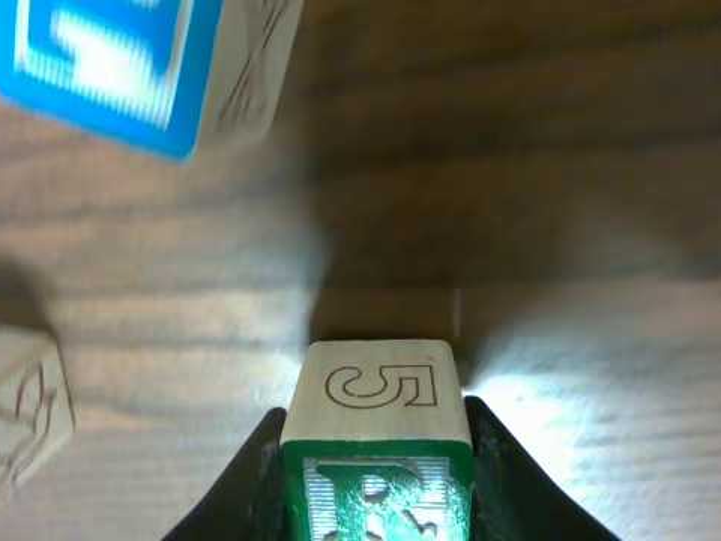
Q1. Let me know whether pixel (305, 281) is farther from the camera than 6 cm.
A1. Yes.

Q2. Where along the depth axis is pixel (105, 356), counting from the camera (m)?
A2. 0.120 m.

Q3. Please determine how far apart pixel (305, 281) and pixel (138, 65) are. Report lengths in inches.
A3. 2.1 in.

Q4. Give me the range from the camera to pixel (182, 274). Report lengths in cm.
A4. 10.7 cm.

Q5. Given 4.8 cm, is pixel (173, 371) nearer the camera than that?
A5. No.

